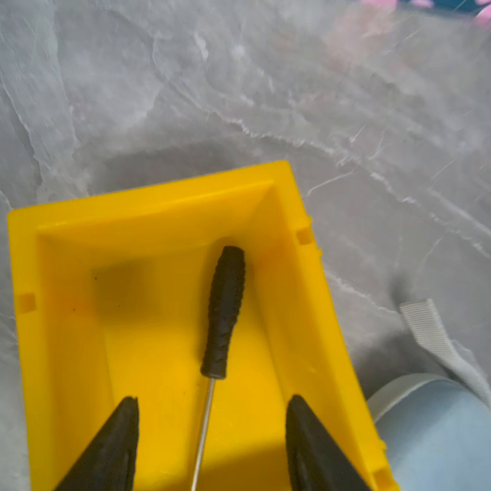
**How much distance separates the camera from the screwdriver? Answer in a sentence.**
The picture puts the screwdriver at a depth of 17.0 cm.

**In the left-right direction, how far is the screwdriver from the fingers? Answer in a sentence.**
The TCP must translate sideways to align with the screwdriver, by 0.8 cm right.

